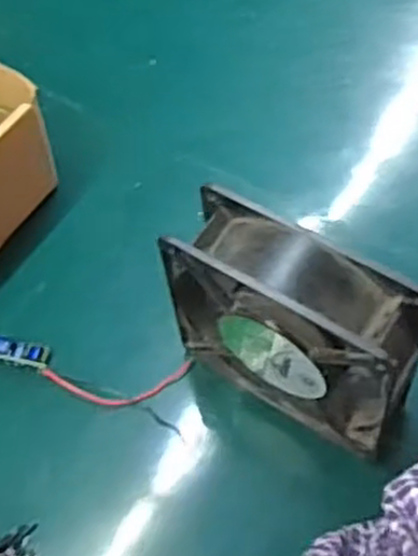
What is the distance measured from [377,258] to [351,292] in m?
0.133

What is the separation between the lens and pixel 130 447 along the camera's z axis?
0.432 metres

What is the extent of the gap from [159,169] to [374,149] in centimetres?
14.7

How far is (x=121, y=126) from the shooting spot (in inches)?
21.15

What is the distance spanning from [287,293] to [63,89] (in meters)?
0.299

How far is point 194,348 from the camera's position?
0.444 meters

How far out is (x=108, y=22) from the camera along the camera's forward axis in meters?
0.606

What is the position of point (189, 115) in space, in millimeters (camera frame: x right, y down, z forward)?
(-14, -116, 541)

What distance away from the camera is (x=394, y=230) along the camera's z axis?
47.7cm

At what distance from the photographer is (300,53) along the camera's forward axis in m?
0.575

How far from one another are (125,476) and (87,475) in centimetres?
1.9

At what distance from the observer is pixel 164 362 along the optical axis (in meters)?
0.451

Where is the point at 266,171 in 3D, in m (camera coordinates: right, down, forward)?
(0.039, -0.071, 0.512)

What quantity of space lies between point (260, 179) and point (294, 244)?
0.161 m

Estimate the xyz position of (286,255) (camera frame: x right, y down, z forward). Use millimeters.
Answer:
(35, -11, 349)

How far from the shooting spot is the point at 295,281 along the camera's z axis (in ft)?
1.116

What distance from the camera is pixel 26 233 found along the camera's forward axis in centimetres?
50.2
